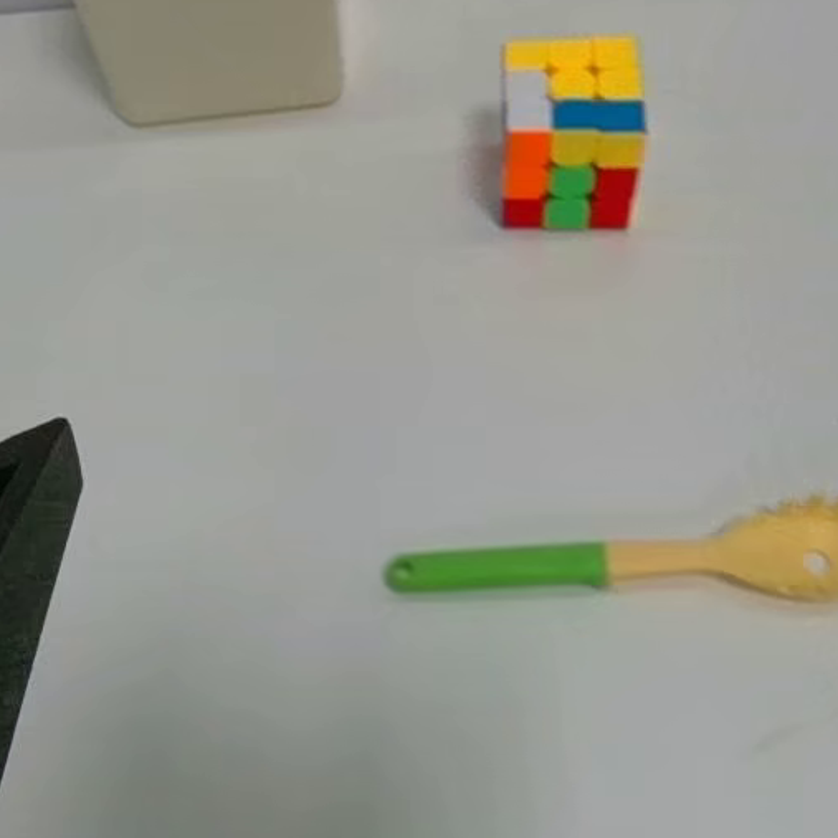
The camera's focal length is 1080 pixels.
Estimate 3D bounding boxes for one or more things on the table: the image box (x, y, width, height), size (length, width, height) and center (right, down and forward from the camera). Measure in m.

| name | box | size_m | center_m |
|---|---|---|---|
| rubik's cube | [502, 36, 144, 194] | [0.056, 0.053, 0.056] | [0.063, -0.115, 0.465] |

